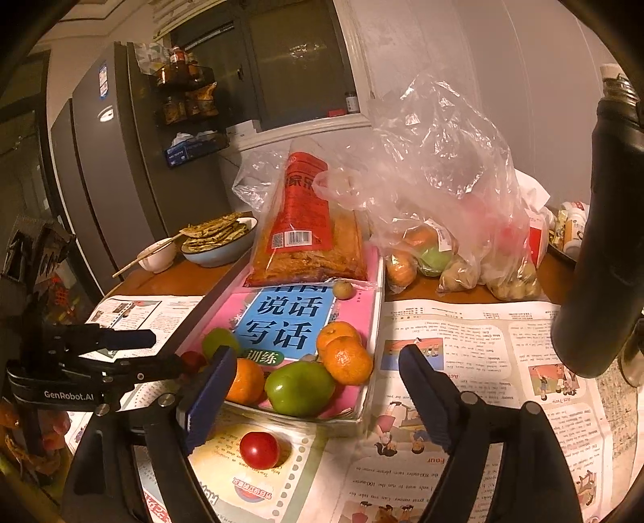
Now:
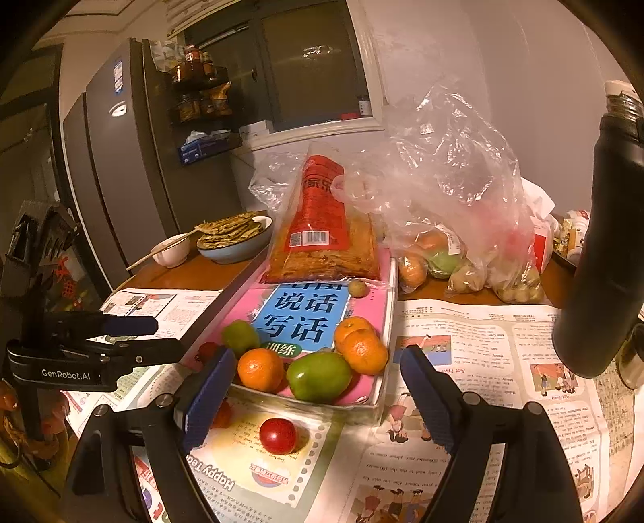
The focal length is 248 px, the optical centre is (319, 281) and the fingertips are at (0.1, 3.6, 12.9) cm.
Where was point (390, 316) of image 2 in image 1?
[377, 319]
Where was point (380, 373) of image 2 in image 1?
[365, 383]
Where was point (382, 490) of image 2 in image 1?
[370, 506]
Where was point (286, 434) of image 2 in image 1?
[267, 448]
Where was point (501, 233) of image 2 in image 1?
[494, 226]
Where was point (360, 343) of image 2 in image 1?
[341, 352]
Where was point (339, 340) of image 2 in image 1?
[321, 348]
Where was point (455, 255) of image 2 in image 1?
[445, 251]
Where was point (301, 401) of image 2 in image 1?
[282, 414]
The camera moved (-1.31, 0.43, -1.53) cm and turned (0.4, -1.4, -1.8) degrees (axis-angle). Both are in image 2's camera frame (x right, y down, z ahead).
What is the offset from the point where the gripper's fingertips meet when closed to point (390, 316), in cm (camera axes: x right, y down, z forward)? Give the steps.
In image 1: (377, 319)
Lens distortion: small
Corrected for the turn = (377, 319) rotated by (-0.4, 1.4, 1.8) degrees = (382, 323)
Disparity in x = 382 - 390 = -8 px, too small to triangulate
Estimated depth ≈ 26.5 cm
Right of the camera ≈ 7.9 cm
Down from the camera ≈ 3.9 cm
From the fingertips = (right, down, depth) - fingertips = (7.9, 3.9, 26.5) - (0.1, 3.6, 12.9) = (7.8, 0.3, 13.6) cm
Would closing now pinch that exact spot? no
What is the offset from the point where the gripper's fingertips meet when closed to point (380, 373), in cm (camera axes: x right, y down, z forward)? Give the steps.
In image 1: (365, 383)
Lens distortion: small
Corrected for the turn = (365, 383) rotated by (-0.4, 1.4, 1.8) degrees = (368, 387)
Disparity in y = 387 - 373 = 14 px
Pixels from centre = 387 - 281 = 106 px
Depth = (focal length × move down - pixels from centre × move ahead) / disparity = (248 × 0.43 - 106 × (-1.53)) / 14 = (106.64 - (-162.18)) / 14 = 268.82 / 14 = 19.2 cm
Right of the camera ≈ 5.0 cm
Down from the camera ≈ 7.7 cm
From the fingertips = (right, down, depth) - fingertips = (5.0, 7.7, 19.2) - (0.1, 3.6, 12.9) = (4.9, 4.1, 6.3) cm
Would closing now pinch that exact spot? no
